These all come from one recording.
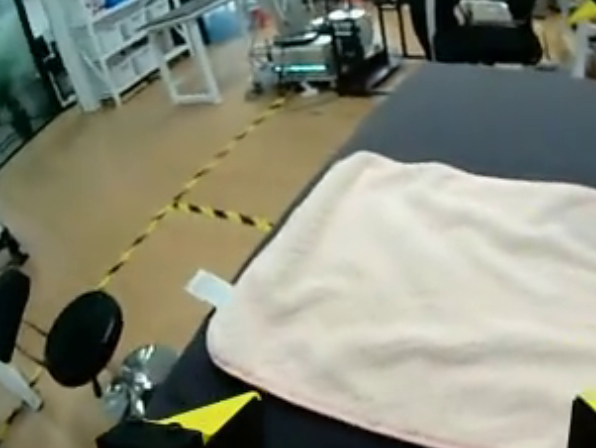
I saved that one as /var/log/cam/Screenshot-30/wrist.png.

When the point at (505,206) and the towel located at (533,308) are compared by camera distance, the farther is the point at (505,206).
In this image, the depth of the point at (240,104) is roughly 2.6 m.
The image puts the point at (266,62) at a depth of 2.6 m.
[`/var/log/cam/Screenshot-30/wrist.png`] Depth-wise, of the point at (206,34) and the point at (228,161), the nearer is the point at (228,161).
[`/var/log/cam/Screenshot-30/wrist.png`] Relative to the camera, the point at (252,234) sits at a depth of 1.6 m.
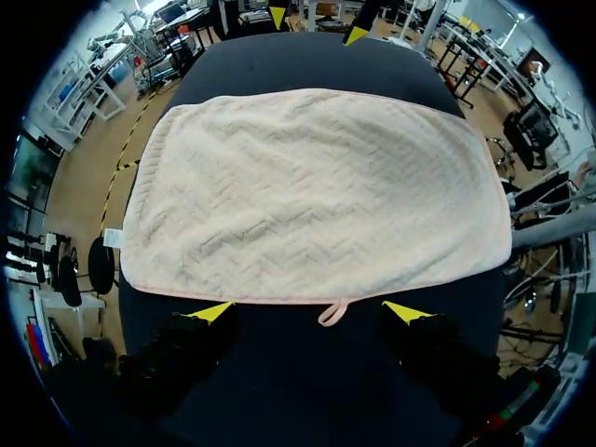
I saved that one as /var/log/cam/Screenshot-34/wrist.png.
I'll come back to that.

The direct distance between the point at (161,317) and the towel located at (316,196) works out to 0.3 m.
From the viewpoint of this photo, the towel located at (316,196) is 0.2 m away.
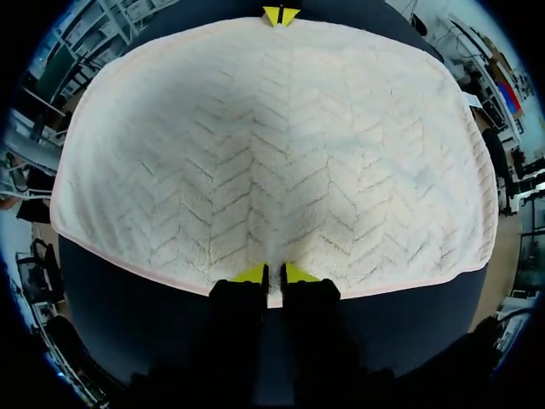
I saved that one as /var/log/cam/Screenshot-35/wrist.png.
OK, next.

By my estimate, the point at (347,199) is 0.1 m from the camera.
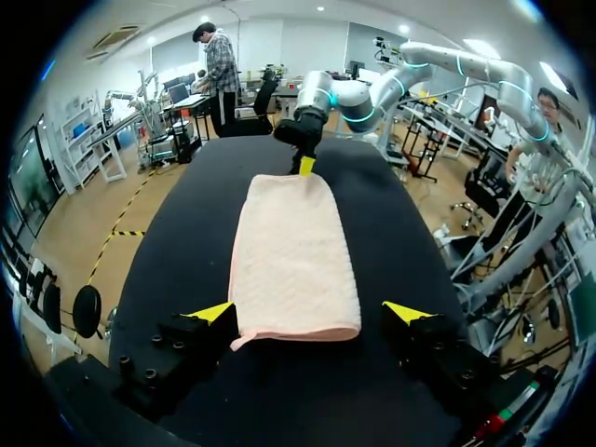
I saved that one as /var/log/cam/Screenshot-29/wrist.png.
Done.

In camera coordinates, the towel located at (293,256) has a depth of 0.3 m.
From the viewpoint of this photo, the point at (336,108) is 0.5 m away.
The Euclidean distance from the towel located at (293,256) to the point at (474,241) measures 1.2 m.
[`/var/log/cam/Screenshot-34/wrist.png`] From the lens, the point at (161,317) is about 0.2 m away.
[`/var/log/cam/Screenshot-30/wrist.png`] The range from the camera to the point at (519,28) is 1.5 m.
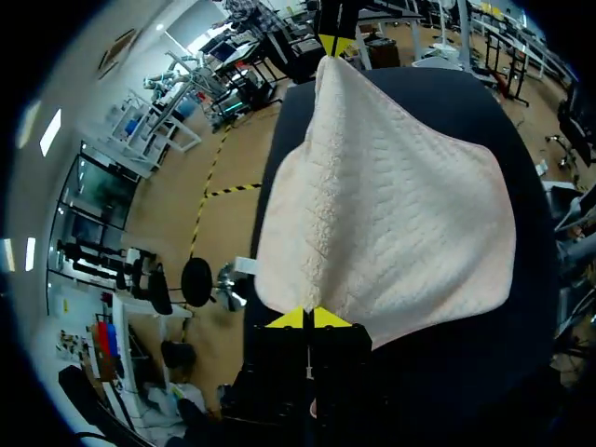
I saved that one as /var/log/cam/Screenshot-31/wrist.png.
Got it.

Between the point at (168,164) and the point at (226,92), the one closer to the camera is the point at (226,92).
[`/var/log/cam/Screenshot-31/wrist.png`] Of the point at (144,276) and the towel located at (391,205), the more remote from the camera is the point at (144,276).
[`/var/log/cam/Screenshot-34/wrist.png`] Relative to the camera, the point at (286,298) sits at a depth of 0.2 m.
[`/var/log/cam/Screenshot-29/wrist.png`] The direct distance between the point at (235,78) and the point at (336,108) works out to 1.8 m.
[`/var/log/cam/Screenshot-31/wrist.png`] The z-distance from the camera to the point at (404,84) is 0.4 m.
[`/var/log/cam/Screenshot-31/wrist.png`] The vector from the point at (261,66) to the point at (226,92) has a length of 0.8 m.
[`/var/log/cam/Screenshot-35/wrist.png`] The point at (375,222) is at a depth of 0.1 m.
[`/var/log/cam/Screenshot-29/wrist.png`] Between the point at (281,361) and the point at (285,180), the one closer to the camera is the point at (281,361).
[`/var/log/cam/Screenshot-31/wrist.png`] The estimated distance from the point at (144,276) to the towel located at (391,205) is 2.6 m.
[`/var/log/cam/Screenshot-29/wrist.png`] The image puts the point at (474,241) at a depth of 0.9 m.
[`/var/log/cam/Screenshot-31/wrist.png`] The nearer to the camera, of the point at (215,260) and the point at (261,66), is the point at (215,260).
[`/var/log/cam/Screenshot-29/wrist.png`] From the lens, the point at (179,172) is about 1.7 m away.
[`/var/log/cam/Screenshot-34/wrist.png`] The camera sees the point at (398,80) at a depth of 0.3 m.
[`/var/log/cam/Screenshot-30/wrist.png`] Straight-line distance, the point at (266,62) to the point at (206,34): 1.6 m.
